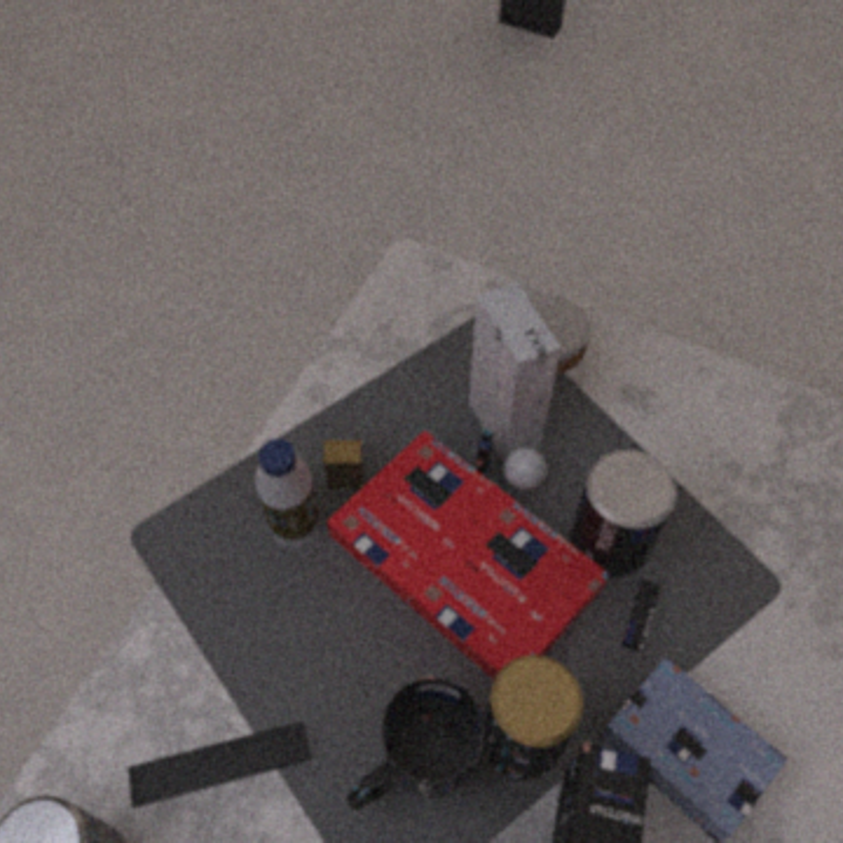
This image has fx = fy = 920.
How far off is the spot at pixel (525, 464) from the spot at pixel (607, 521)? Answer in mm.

124 millimeters

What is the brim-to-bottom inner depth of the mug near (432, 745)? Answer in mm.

83 millimeters

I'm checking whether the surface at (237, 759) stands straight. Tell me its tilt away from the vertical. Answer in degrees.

90 deg

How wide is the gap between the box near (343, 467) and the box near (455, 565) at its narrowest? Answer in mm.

11 millimeters

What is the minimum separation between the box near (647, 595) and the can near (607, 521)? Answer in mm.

9 millimeters

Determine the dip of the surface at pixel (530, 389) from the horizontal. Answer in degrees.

90 deg

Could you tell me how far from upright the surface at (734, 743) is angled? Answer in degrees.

90 deg

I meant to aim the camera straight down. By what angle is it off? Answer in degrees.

32 deg

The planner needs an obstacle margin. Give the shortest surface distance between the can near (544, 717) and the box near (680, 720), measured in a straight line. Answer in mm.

31 millimeters

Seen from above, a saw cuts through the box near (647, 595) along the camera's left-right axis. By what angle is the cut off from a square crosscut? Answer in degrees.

22 deg

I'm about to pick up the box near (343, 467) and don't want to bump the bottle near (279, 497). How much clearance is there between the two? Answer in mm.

23 millimeters

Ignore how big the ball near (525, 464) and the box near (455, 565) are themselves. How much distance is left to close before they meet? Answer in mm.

18 millimeters

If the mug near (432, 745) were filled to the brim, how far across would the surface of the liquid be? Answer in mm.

74 millimeters

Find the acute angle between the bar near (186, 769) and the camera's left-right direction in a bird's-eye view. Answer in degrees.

15 deg

